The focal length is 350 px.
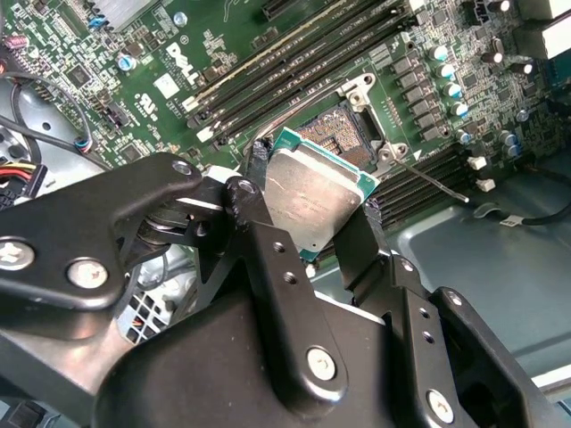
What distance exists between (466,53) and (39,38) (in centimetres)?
27.1

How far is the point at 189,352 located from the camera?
0.062 metres

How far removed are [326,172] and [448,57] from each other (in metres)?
0.149

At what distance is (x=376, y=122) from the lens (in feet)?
0.786

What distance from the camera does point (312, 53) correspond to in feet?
0.728

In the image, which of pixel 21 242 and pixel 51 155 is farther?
pixel 51 155

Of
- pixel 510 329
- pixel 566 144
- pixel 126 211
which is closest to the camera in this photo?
pixel 126 211

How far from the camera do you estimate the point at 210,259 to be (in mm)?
115

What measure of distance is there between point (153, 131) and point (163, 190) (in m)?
0.173

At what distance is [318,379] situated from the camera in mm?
61

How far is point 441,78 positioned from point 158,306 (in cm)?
30.0

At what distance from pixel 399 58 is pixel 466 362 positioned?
0.190 m

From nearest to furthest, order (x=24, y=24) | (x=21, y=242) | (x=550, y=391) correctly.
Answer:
(x=21, y=242), (x=550, y=391), (x=24, y=24)

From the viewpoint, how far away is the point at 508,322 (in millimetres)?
187

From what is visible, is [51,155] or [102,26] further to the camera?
[51,155]

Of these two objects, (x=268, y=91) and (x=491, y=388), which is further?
(x=268, y=91)

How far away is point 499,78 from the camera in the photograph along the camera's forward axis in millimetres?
231

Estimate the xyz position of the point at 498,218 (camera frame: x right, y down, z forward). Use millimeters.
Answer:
(150, 4, 246)

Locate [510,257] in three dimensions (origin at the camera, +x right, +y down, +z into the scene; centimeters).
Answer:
(14.0, 2.8, 21.6)

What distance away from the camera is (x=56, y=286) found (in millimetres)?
58

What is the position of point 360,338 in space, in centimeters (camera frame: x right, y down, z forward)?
(1.8, 3.0, 8.4)

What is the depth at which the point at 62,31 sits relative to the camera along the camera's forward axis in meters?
0.218
